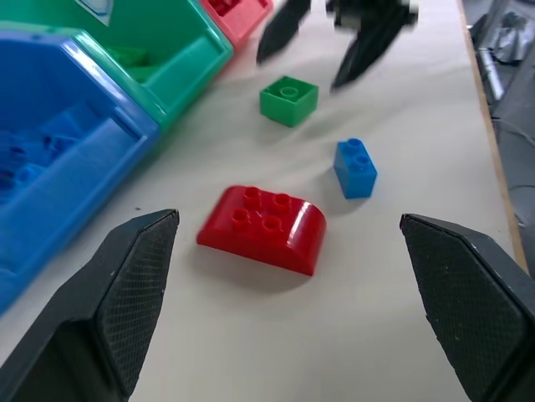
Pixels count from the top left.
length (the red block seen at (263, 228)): 56 millimeters
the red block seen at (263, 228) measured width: 34 millimeters
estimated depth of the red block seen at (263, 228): 151 millimeters
